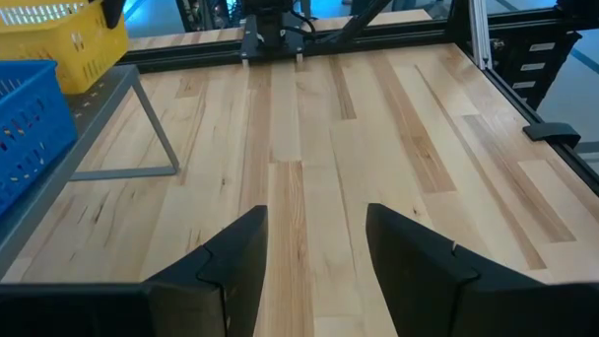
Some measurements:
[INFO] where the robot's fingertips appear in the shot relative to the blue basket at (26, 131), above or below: below
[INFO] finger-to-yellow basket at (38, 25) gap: 0.263 m
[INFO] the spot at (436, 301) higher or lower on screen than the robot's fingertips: lower
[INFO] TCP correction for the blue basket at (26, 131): left 0.181 m, up 0.005 m
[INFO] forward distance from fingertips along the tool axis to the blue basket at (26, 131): 0.100 m
